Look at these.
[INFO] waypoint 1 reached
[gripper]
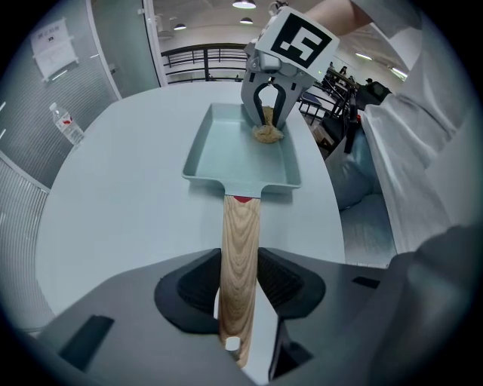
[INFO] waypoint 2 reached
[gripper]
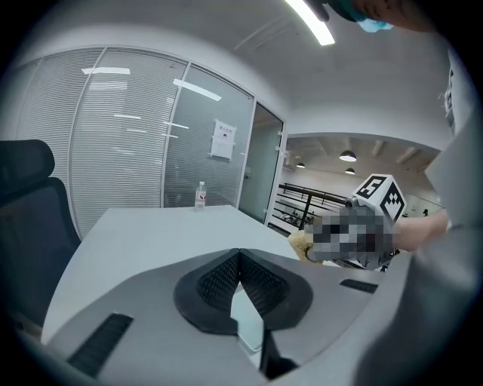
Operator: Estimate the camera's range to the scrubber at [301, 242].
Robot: Approximately 6.4 inches.
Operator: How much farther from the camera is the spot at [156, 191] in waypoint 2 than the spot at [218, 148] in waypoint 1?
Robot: 30.8 inches.
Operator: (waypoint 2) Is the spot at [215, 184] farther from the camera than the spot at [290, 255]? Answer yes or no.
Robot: Yes.
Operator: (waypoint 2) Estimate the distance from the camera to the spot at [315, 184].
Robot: Approximately 106.3 inches.
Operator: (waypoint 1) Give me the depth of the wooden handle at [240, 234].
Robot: Approximately 4.0 inches.
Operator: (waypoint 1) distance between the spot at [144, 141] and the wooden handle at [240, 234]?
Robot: Approximately 10.7 inches.
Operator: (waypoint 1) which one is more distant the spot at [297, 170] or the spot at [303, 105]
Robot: The spot at [303, 105].
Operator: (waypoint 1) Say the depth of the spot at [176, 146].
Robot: Approximately 7.5 inches.
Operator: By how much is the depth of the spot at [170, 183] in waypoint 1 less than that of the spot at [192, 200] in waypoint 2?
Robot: 42.9 inches.
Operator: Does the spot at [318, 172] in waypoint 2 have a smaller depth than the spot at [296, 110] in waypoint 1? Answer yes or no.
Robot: No.
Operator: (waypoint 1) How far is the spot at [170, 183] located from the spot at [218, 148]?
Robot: Approximately 4.0 inches.
